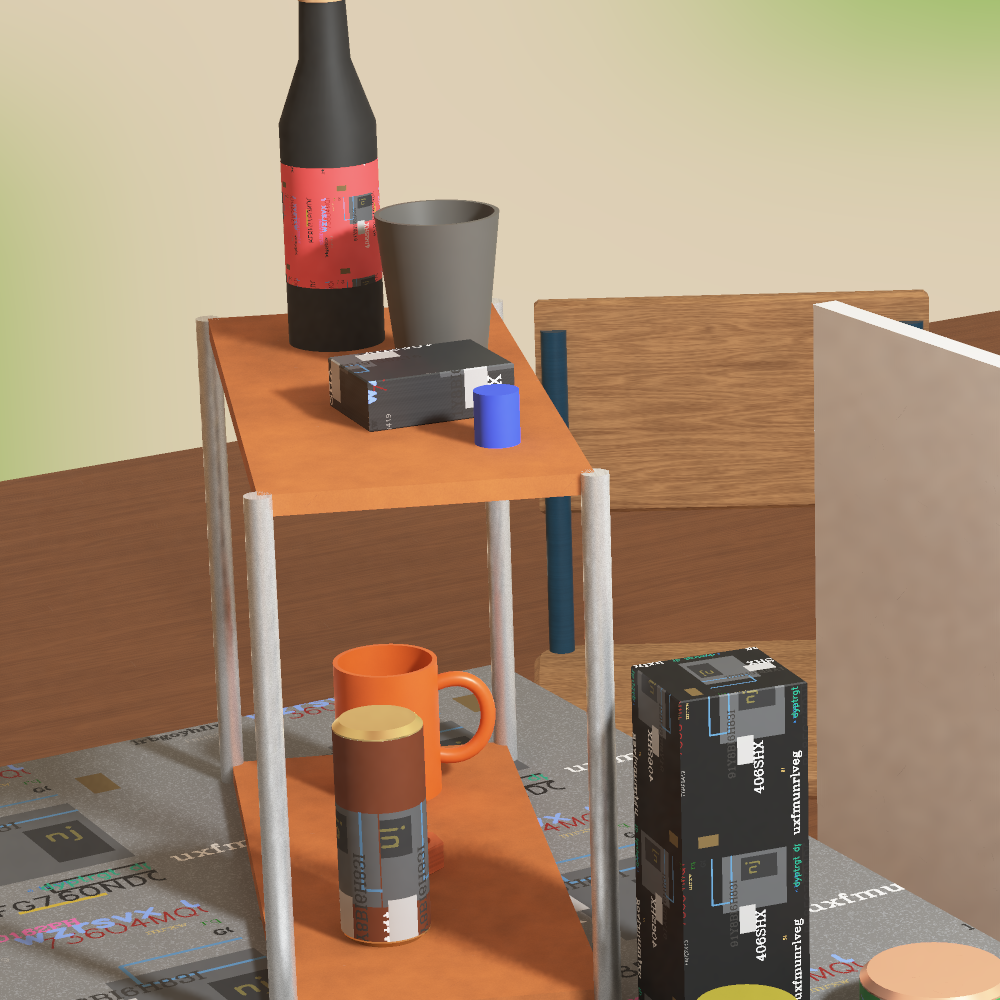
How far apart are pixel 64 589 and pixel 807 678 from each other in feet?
7.106

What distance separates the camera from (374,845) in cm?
217.1

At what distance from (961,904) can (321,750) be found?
0.514 m

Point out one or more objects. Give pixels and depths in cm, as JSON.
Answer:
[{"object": "can", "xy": [381, 825], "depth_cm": 216.8}, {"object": "cup", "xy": [438, 269], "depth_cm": 221.1}]

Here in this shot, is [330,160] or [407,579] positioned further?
[407,579]

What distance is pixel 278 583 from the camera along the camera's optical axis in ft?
19.376

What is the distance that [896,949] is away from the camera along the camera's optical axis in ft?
6.923

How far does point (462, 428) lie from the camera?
2138 millimetres

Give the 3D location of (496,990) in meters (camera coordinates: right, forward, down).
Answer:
(-0.002, 2.129, 0.278)

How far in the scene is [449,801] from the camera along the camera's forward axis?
2.418 meters

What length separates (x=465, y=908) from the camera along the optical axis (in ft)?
7.369

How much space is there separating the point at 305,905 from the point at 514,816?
0.186 meters

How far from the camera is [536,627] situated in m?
5.654

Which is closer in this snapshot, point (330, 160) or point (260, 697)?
point (260, 697)

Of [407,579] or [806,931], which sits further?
[407,579]

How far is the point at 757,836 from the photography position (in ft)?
6.722

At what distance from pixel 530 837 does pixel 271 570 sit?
1.302ft

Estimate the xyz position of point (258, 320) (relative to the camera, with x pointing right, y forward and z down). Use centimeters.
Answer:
(-15.5, 240.6, -11.5)
